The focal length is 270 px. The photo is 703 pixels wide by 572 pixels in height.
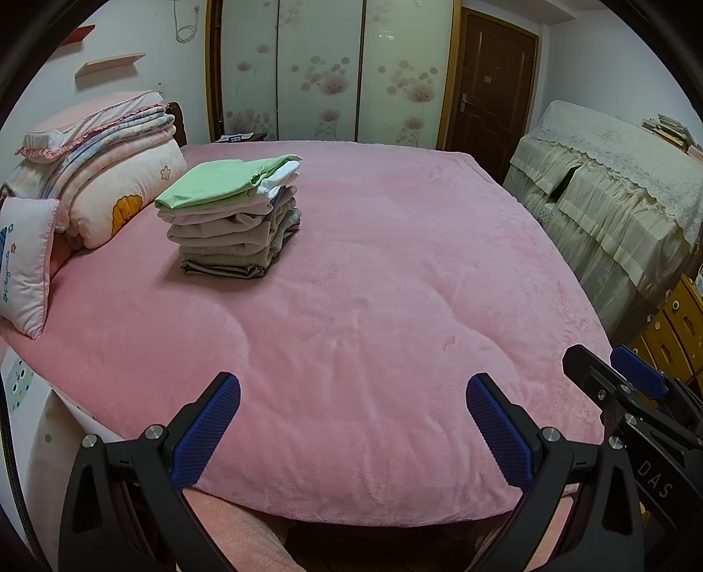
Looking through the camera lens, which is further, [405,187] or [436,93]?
[436,93]

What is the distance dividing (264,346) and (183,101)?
7.368 feet

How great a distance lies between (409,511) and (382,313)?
0.309 meters

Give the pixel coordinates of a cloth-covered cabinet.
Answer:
(615,198)

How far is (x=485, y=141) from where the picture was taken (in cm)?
225.3

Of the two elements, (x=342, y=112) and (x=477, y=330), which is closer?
(x=477, y=330)

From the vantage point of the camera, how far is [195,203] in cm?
38.1

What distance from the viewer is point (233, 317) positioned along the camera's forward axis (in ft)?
1.422

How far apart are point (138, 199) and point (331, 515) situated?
105.1cm

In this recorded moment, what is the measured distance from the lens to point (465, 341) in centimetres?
41.4

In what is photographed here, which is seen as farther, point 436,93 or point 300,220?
point 436,93

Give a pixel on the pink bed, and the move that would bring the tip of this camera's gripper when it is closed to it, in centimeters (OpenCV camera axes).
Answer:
[374,308], offset (4.1, -1.8, 32.9)

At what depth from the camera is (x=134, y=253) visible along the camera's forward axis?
0.551 metres

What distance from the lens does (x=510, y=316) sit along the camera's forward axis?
17.84 inches

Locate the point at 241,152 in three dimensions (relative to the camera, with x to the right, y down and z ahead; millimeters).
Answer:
(-615, -831, 1281)

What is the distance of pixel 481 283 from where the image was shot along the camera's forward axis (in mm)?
516

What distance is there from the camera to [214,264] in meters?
0.506

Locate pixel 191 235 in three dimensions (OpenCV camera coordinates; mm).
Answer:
(-302, -121, 441)

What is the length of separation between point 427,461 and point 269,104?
8.191 feet
